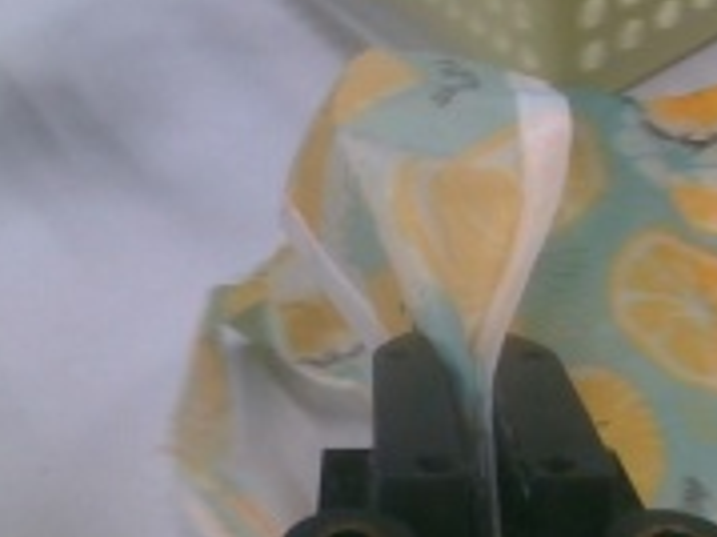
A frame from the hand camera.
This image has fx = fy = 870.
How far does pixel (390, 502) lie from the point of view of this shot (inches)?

Around 3 inches.

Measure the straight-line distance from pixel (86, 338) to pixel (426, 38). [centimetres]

Around 17 centimetres.

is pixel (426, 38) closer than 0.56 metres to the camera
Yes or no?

Yes.

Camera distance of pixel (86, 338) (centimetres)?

Around 27 centimetres.

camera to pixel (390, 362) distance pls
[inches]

Around 4 inches.

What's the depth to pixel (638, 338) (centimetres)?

Around 22 centimetres.

